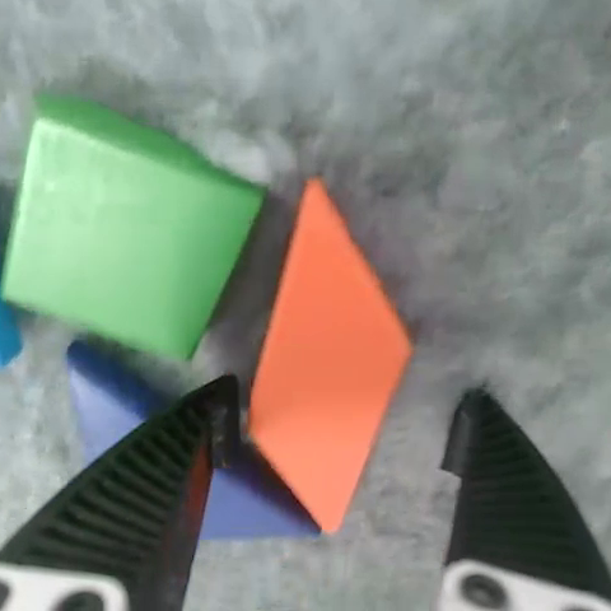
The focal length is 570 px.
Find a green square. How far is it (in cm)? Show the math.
Position in the image: (131, 228)
Endpoints: (19, 190), (231, 269)
Size in the image = sqrt((231 - 19)**2 + (269 - 190)**2) = 226 px
Actual size ~ 3.4 cm
Depth = focal length * actual size / size in the image = 570 * 3.4 / 226 = 8.6 cm
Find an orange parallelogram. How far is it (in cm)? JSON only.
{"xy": [337, 349], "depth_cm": 9.7}
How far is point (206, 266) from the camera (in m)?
0.09
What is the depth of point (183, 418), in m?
0.10
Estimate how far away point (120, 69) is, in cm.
8.9
